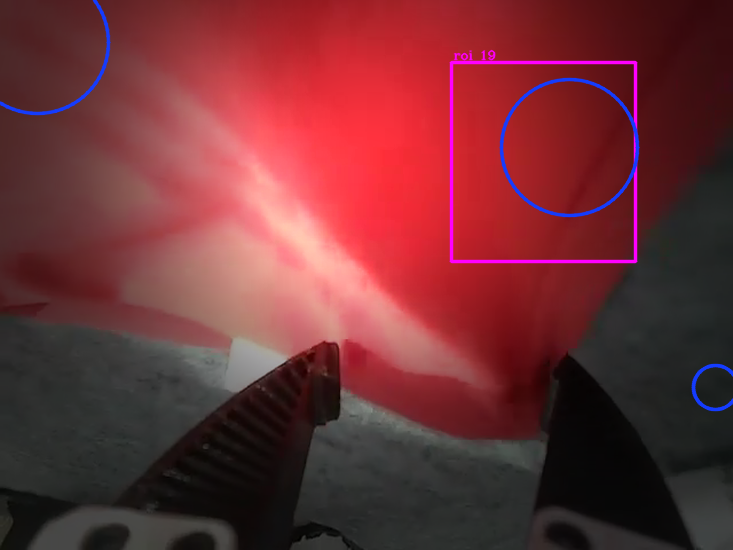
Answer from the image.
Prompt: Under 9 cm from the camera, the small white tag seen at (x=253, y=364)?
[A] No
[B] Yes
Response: [A] No

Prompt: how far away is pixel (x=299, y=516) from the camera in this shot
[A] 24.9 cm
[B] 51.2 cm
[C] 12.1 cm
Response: [A] 24.9 cm

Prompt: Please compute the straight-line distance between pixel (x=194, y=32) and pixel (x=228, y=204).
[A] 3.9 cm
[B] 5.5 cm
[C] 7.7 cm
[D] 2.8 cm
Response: [A] 3.9 cm

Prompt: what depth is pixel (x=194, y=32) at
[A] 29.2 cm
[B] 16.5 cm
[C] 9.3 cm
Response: [C] 9.3 cm

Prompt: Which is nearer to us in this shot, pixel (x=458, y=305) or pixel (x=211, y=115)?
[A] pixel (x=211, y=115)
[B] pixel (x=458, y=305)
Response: [A] pixel (x=211, y=115)

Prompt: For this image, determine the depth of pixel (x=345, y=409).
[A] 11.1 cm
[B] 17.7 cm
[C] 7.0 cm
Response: [B] 17.7 cm

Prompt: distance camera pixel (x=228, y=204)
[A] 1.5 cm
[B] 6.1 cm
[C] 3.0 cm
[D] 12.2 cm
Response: [D] 12.2 cm

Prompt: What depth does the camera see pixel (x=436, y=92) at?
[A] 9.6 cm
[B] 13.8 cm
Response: [A] 9.6 cm

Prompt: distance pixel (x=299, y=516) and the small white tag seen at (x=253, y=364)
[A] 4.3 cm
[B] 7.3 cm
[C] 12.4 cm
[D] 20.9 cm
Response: [C] 12.4 cm

